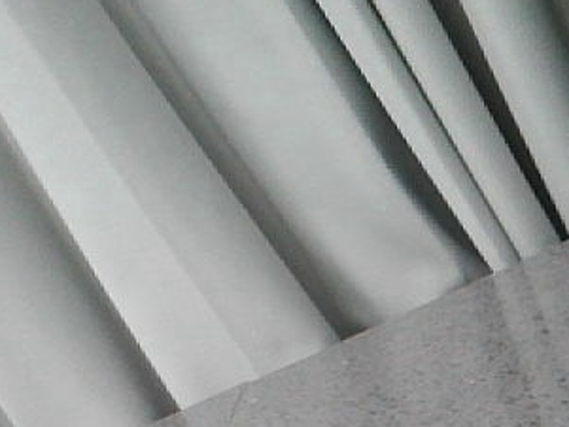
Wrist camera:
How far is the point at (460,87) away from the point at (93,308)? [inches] 12.1 in
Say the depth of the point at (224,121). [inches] 25.9 in
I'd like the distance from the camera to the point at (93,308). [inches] 26.8 in
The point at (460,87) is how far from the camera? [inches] 23.2 in
